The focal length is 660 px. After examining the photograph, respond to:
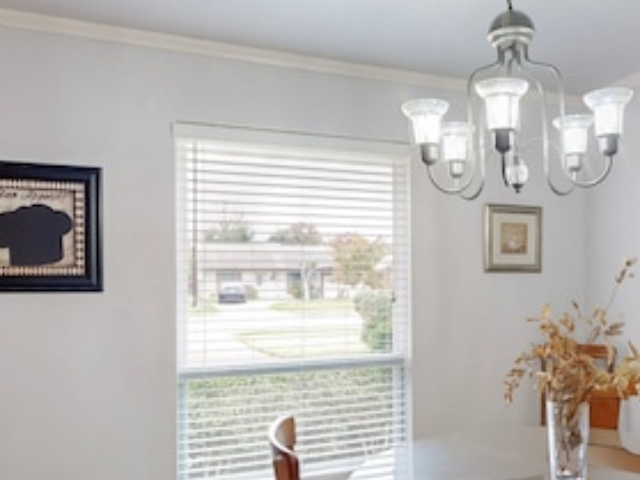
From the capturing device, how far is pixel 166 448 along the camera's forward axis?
3095mm

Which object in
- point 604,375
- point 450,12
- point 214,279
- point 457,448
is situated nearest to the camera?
point 604,375

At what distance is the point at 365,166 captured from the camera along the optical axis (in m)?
3.43

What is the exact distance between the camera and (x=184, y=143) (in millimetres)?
3209

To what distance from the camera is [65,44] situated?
3091mm

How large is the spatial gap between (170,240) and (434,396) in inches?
60.4

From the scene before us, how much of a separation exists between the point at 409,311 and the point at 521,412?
915 millimetres

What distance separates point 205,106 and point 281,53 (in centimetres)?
44

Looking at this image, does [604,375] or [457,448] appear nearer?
[604,375]

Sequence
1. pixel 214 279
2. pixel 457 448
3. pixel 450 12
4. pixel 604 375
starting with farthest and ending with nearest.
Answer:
pixel 214 279 > pixel 450 12 > pixel 457 448 > pixel 604 375

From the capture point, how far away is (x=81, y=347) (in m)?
3.04

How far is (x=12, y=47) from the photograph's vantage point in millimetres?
3039

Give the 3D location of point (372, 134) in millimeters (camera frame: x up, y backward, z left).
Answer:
(537, -3419, -293)

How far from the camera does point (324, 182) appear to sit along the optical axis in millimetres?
3356

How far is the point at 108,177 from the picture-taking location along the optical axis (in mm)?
3098

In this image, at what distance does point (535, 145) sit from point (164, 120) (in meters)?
1.99

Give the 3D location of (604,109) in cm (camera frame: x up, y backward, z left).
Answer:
(37, -177, -81)

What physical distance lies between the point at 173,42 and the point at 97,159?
2.05 ft

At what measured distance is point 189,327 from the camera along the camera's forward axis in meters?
3.17

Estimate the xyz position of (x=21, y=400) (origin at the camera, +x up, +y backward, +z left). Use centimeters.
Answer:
(-67, -296, 119)

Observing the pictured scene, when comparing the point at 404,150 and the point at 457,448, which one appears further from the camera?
the point at 404,150

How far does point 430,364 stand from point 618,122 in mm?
1960

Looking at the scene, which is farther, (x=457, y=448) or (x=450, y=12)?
(x=450, y=12)
